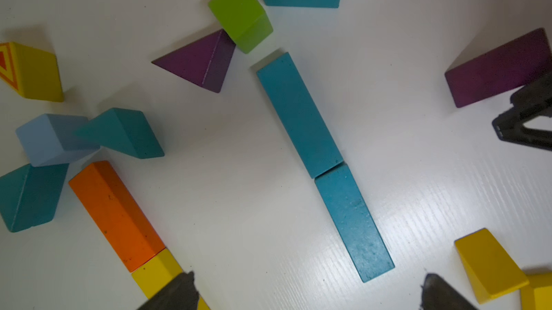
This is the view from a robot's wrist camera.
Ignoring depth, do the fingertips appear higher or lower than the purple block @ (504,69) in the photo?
The fingertips are lower in the photo.
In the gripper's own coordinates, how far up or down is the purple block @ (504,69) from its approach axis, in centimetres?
Go 6.5 cm up.
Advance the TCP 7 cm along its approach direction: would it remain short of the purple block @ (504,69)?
yep
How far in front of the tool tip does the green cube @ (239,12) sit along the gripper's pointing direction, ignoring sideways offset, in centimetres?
Approximately 12.1 cm.
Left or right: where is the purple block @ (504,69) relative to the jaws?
My answer: right.
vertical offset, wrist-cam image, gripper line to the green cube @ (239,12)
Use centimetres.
Roughly 9.8 cm up.
